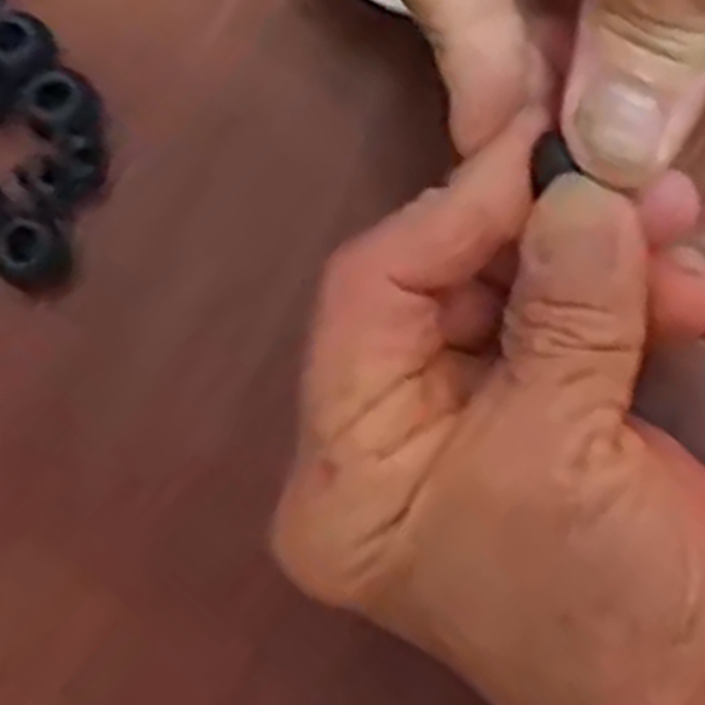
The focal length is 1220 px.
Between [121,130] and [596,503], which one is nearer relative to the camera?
[596,503]

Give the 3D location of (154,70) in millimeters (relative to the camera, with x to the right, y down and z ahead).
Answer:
(-46, -65, 281)

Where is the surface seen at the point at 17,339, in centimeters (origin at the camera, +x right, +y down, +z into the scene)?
(-7.2, -0.3, 27.1)

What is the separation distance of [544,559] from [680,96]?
0.260 ft

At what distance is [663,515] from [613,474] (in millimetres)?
11

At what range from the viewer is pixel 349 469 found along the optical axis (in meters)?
0.20

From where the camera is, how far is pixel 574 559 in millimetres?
189

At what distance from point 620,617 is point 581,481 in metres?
0.02

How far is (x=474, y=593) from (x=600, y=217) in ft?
0.21

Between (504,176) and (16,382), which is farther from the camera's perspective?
(16,382)

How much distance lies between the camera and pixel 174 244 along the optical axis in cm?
27.1

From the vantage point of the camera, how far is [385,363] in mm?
199

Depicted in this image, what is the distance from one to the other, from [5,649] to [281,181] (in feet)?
0.37

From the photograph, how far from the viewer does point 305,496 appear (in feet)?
0.66

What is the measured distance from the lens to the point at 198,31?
0.28 metres

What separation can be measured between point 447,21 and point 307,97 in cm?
8.9

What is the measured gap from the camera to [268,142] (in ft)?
0.91

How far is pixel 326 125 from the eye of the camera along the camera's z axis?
0.28m

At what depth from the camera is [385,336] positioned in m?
0.20

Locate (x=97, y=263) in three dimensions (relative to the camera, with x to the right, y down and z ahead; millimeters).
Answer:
(-55, -20, 270)

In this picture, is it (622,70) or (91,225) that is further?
(91,225)
